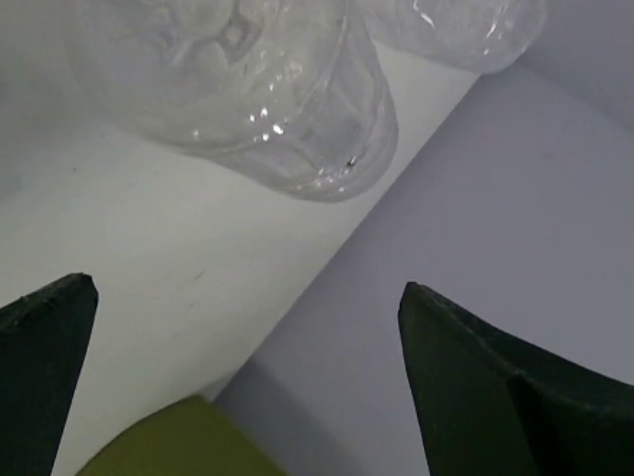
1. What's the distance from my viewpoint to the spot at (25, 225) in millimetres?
about 171 millimeters
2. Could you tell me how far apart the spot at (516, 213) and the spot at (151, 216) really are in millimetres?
about 447 millimeters
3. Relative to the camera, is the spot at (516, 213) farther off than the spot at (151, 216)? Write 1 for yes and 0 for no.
1
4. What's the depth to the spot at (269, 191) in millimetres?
about 322 millimeters
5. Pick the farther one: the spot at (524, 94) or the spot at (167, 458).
the spot at (524, 94)
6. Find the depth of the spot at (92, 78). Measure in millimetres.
about 150 millimeters
